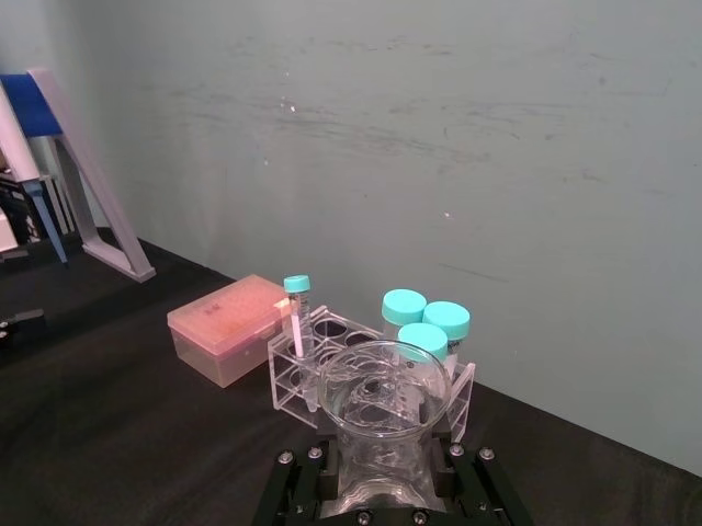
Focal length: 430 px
Relative to the camera, the point at <269, 180> sits at a depth of 89.7 cm.
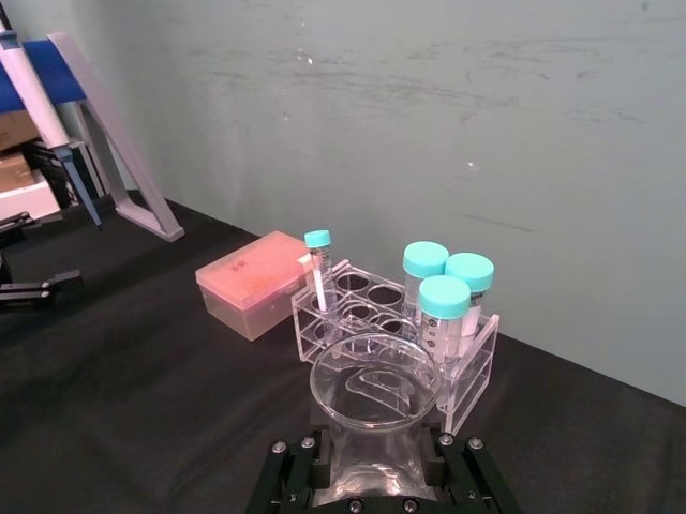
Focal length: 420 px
Relative to the camera, the point at <505, 165> sits at a depth of 61.7 cm.
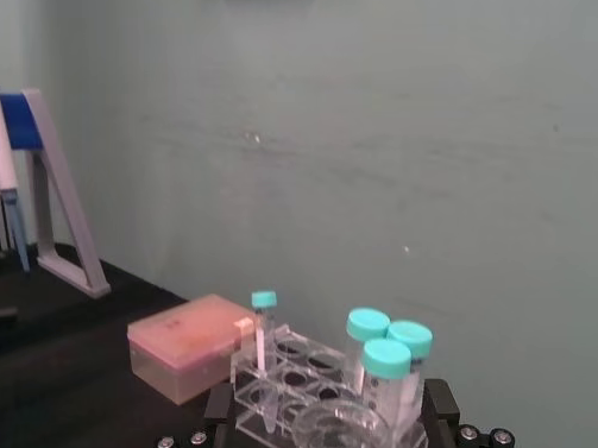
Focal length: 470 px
Relative to the camera, the point at <111, 1> sits at a depth of 105.7 cm.
